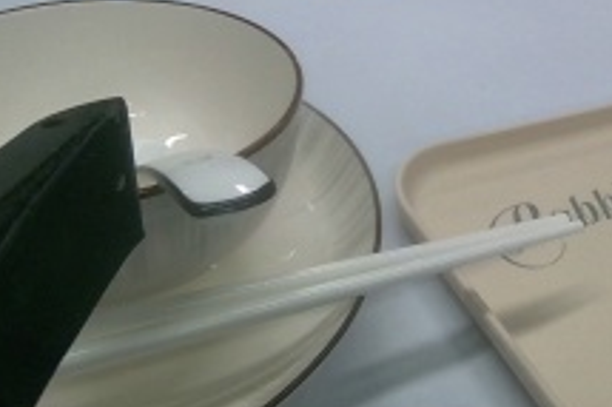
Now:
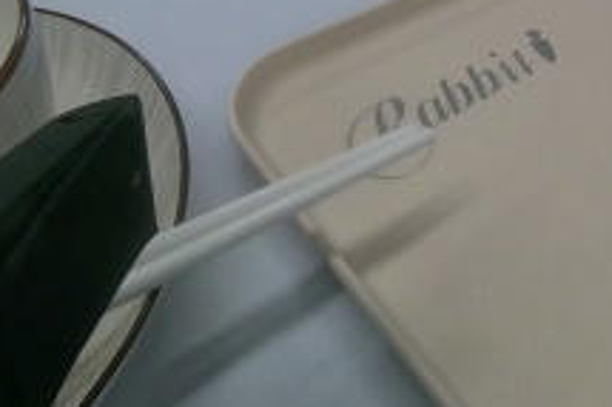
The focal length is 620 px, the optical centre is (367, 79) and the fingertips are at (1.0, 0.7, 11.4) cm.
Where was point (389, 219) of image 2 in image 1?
[526, 299]
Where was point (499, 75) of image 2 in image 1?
out of view
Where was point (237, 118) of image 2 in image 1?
[403, 191]
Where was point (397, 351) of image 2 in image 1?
[540, 404]
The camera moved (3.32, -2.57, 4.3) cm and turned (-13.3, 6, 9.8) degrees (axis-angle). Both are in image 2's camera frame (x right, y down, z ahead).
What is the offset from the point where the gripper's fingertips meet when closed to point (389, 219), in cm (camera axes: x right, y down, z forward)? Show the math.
Match in image 1: (526, 299)
Lens distortion: small
Without the rotation = (526, 299) rotated by (13.3, -6, -9.8) degrees = (473, 122)
Disparity in y = 122 - 219 = -97 px
Pixels from centre = 122 - 79 = 43 px
Depth = (focal length * move down - pixels from centre * move ahead) / disparity = (620 * (-2.57) - 43 * 4.3) / (-97) = (-1593.4 - 184.9) / (-97) = -1778.3 / (-97) = 18.3 cm
Right of the camera = (x - centre x) * depth / focal length = (389 - 367) * 18.3 / 620 = 0.6 cm
Down from the camera = (y - centre y) * depth / focal length = (219 - 79) * 18.3 / 620 = 4.1 cm
Offset = (right, down, depth) - fingertips = (0.6, 4.1, 18.3) - (1.0, 0.7, 11.4) = (-0.4, 3.4, 6.9) cm
If I closed now, would that point be between the fingertips? no
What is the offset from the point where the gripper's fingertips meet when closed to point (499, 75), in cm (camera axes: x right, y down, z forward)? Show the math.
Match in image 1: out of view, so can't triangulate
Depth by eye ≈ 23.5 cm
Right of the camera = (x - centre x) * depth / focal length = (499 - 367) * 23.5 / 620 = 5.0 cm
Down from the camera = (y - centre y) * depth / focal length = (75 - 79) * 23.5 / 620 = -0.2 cm
Offset = (right, down, depth) - fingertips = (5.0, -0.2, 23.5) - (1.0, 0.7, 11.4) = (4.0, -0.9, 12.1) cm
If I closed now, would that point be between the fingertips? no
